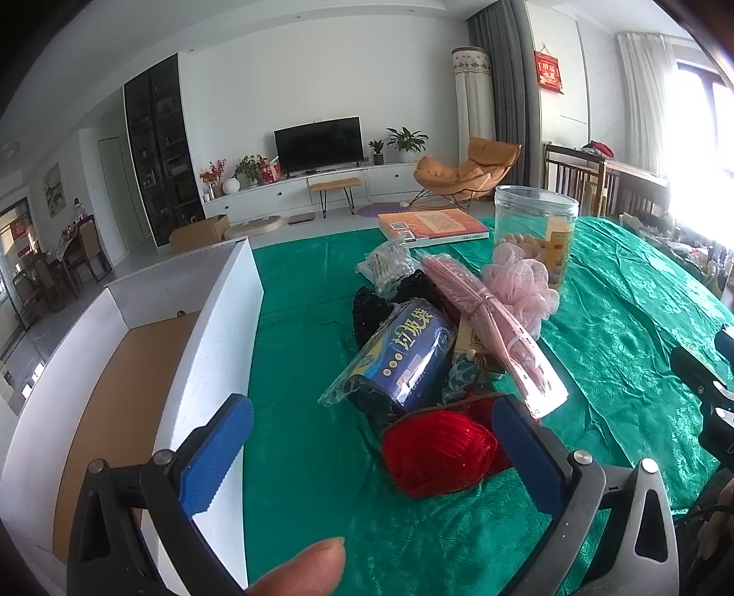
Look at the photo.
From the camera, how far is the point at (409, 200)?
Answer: Around 2.54 m
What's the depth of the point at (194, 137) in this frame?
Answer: Around 2.07 m
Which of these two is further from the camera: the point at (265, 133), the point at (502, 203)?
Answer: The point at (265, 133)
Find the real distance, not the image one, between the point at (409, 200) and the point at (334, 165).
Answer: Around 0.83 m
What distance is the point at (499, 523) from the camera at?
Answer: Around 0.14 m
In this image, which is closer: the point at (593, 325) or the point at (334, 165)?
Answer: The point at (593, 325)
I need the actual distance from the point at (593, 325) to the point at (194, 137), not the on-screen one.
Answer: Around 3.32 m
